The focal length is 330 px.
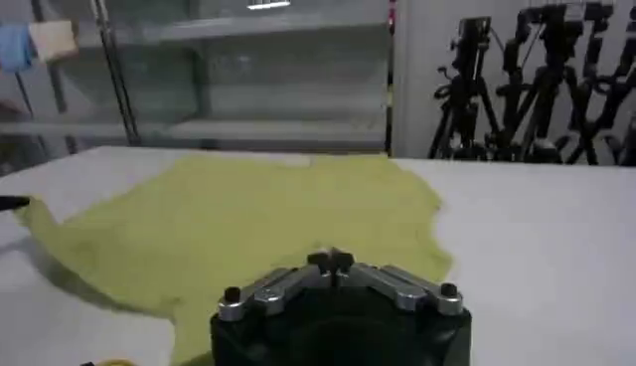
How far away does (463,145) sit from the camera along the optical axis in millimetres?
1052

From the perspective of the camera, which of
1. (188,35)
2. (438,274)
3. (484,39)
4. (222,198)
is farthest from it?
(188,35)

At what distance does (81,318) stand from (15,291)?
0.105m

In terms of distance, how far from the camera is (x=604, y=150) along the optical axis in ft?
4.193

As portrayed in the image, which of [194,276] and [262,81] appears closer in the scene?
[194,276]

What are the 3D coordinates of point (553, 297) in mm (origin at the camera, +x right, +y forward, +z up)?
(201, 283, -94)

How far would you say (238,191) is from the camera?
541 mm

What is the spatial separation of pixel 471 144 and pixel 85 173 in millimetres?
1041

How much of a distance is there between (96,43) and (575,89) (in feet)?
5.694

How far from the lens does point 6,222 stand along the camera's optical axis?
1.568ft

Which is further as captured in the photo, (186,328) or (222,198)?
(222,198)

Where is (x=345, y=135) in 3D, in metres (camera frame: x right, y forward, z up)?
(0.078, 1.097, 0.178)

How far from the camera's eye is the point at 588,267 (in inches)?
12.51

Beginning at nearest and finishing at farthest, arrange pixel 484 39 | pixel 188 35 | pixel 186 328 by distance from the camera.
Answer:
pixel 186 328 → pixel 484 39 → pixel 188 35

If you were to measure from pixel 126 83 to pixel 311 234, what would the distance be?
3.710 feet

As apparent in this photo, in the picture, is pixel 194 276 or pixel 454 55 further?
pixel 454 55

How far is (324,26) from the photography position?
101.5 centimetres

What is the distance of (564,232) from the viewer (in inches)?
14.78

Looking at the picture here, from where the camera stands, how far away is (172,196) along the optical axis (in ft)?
1.758

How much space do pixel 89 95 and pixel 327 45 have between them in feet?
4.490

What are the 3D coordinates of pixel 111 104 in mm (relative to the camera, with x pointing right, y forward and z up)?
(-1140, 1769, 457)

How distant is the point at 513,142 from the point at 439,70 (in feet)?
1.157

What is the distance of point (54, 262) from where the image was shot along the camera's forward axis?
374mm
